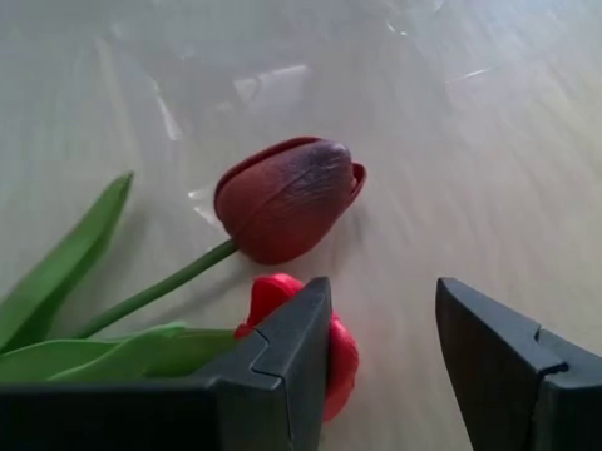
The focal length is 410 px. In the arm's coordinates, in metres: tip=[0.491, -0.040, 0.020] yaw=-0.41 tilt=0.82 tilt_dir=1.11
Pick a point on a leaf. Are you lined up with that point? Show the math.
Leaf: pixel (16, 325)
Where the gripper would land if lowered straight down: (381, 316)
Gap right in the image ≈ -0.104 m
Gap up in the image ≈ -0.007 m
Image right, in the arm's axes = (cos(yaw), sin(yaw)) = (cos(-0.41), sin(-0.41)) = (0.917, -0.399)
Image up, in the arm's axes = (-sin(yaw), cos(yaw)) = (0.399, 0.917)
Move = gap right × image right + gap up × image up = -0.104 × (0.917, -0.399) + (-0.007) × (0.399, 0.917) = (-0.098, 0.035) m
Target = tip + move = (0.491, -0.040) + (-0.098, 0.035) = (0.393, -0.005) m
Distance to move = √((-0.098)² + 0.035²) = 0.104 m
Lined up (within 0.02 m)? 0.104 ≥ 0.02, so no
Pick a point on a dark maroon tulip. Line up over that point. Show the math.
Dark maroon tulip: pixel (285, 194)
Where the gripper would land if lowered straight down: (381, 316)
Gap right in the image ≈ -0.029 m
Gap up in the image ≈ 0.023 m
Image right, in the arm's axes = (cos(yaw), sin(yaw)) = (cos(-0.41), sin(-0.41)) = (0.917, -0.399)
Image up, in the arm's axes = (-sin(yaw), cos(yaw)) = (0.399, 0.917)
Move = gap right × image right + gap up × image up = -0.029 × (0.917, -0.399) + 0.023 × (0.399, 0.917) = (-0.017, 0.033) m
Target = tip + move = (0.491, -0.040) + (-0.017, 0.033) = (0.474, -0.007) m
Distance to move = √((-0.017)² + 0.033²) = 0.037 m
Already lined up (within 0.02 m)? 0.037 ≥ 0.02, so no
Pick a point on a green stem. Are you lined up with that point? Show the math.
Green stem: pixel (215, 256)
Where the gripper would land if lowered straight down: (381, 316)
Gap right in the image ≈ -0.052 m
Gap up in the image ≈ 0.014 m
Image right, in the arm's axes = (cos(yaw), sin(yaw)) = (cos(-0.41), sin(-0.41)) = (0.917, -0.399)
Image up, in the arm's axes = (-sin(yaw), cos(yaw)) = (0.399, 0.917)
Move = gap right × image right + gap up × image up = -0.052 × (0.917, -0.399) + 0.014 × (0.399, 0.917) = (-0.042, 0.034) m
Target = tip + move = (0.491, -0.040) + (-0.042, 0.034) = (0.449, -0.006) m
Distance to move = √((-0.042)² + 0.034²) = 0.054 m
Lined up (within 0.02 m)? 0.054 ≥ 0.02, so no
